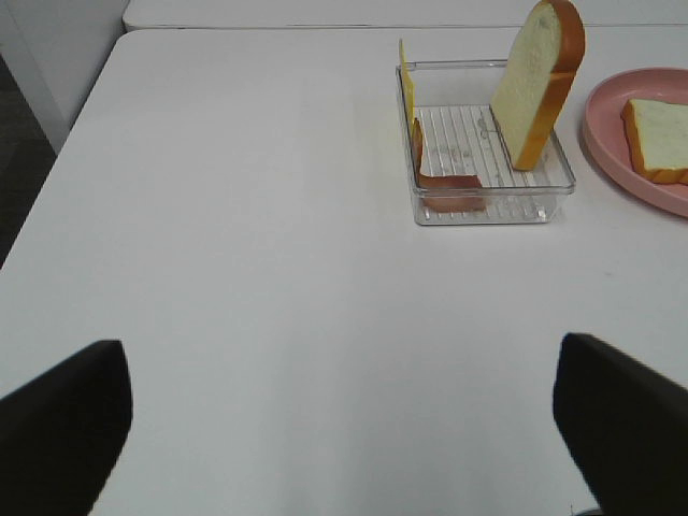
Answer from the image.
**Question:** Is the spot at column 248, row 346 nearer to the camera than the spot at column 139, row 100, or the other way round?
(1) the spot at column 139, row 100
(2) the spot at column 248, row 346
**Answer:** (2) the spot at column 248, row 346

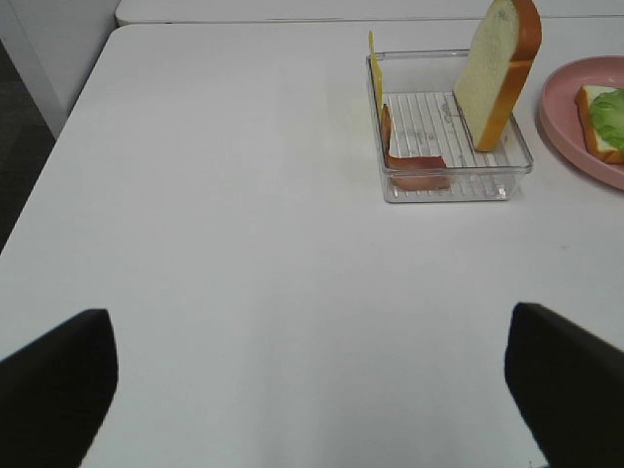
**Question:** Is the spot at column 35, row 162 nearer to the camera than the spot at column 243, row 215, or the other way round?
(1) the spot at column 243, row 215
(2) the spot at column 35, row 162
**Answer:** (1) the spot at column 243, row 215

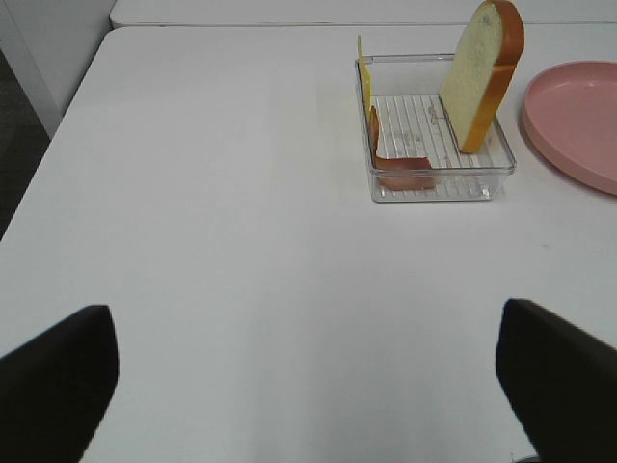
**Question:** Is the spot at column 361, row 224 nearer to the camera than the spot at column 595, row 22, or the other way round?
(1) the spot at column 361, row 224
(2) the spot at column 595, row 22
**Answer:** (1) the spot at column 361, row 224

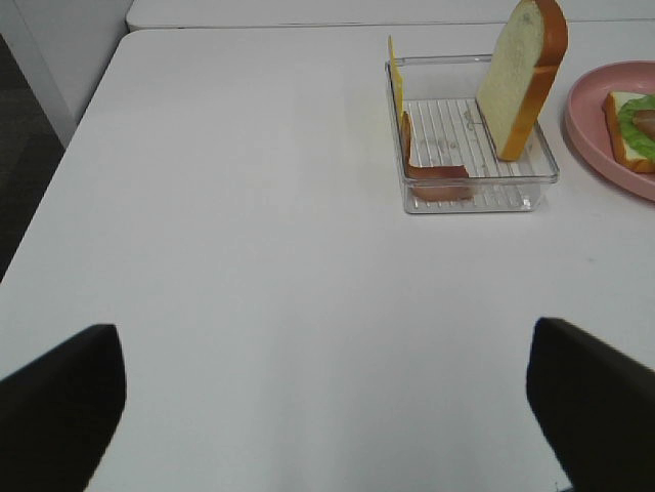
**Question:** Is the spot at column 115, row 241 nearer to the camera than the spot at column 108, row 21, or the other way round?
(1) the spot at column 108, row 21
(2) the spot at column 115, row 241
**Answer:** (2) the spot at column 115, row 241

